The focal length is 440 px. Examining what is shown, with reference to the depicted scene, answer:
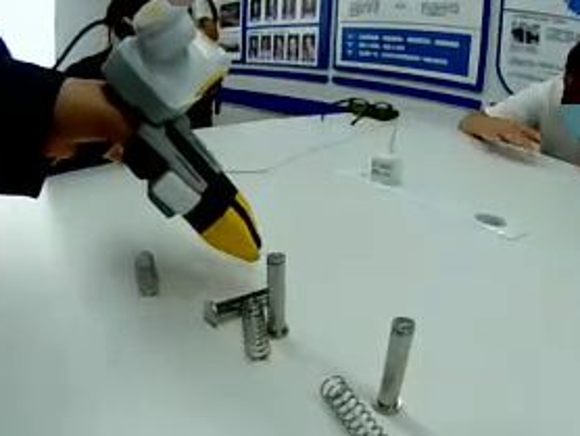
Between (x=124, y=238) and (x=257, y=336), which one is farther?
(x=124, y=238)

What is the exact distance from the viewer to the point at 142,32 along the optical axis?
0.252m

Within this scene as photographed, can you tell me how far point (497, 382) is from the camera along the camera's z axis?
23.8cm

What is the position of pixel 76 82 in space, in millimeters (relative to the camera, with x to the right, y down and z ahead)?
(-155, -102, 283)

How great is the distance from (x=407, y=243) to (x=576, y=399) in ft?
0.775

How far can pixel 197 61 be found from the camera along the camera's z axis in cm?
27.2

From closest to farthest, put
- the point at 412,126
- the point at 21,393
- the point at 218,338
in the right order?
the point at 21,393, the point at 218,338, the point at 412,126

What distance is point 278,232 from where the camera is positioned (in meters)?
0.445

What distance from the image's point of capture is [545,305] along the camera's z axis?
0.320m

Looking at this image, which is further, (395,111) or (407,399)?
(395,111)

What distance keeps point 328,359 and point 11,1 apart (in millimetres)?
4746

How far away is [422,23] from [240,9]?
1.999m

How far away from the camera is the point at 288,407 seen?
0.223m

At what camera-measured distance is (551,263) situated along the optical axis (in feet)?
1.294

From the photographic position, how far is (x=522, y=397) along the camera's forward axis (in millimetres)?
224

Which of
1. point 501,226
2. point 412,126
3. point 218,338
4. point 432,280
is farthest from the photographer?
point 412,126

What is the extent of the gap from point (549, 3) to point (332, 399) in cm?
225.9

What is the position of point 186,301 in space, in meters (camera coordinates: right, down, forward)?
(-0.078, 0.062, 0.321)

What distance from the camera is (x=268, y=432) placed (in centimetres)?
20.6

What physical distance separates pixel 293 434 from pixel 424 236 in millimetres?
293

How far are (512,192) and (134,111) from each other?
0.557m

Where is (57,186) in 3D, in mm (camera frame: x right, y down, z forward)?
(-354, -55, 603)

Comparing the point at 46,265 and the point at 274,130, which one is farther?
the point at 274,130
